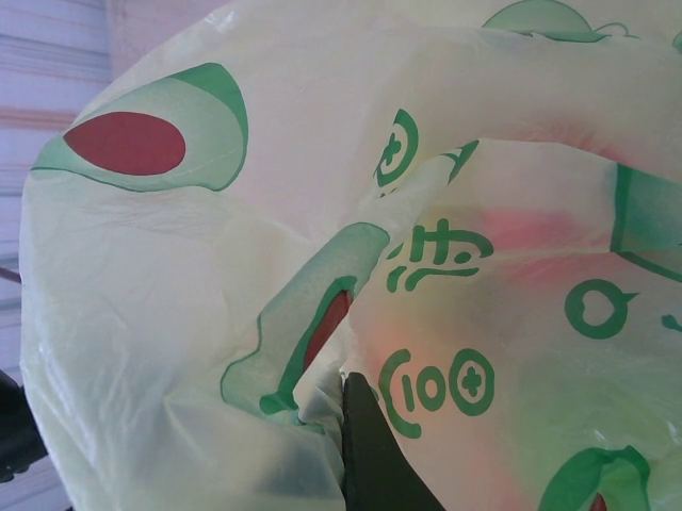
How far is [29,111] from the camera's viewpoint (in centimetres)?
64.4

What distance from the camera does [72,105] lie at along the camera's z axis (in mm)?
678

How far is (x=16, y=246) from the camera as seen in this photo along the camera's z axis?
661 millimetres

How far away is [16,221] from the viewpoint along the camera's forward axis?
0.66m

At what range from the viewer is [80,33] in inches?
26.40

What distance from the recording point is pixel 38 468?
0.73 m

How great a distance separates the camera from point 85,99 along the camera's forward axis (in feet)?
2.25

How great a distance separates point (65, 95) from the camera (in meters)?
0.67
